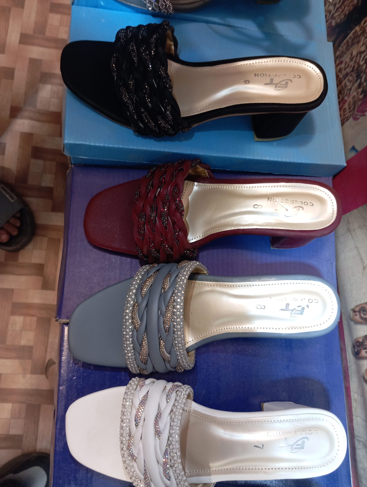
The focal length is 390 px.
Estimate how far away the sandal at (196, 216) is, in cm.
39.1
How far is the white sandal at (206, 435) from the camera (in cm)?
34.8
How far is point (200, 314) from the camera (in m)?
0.334
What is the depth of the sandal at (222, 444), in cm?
34.8
